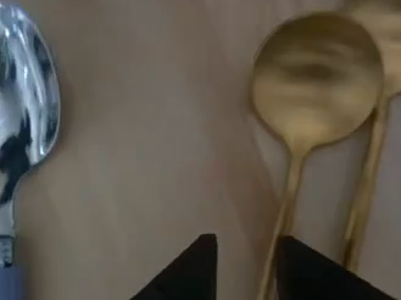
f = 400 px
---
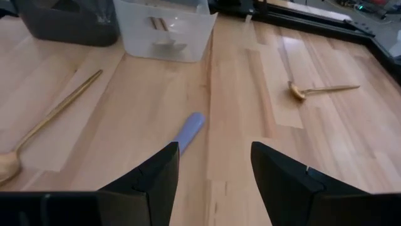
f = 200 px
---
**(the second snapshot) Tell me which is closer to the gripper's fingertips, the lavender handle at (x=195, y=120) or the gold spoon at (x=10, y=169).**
The lavender handle

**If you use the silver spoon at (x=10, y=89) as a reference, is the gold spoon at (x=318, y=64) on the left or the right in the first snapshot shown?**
Right

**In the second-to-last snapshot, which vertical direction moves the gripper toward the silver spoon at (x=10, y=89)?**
Up

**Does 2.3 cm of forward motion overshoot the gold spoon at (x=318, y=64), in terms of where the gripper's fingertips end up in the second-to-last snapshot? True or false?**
False

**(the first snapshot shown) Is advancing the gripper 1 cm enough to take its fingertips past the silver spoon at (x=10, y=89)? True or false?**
False

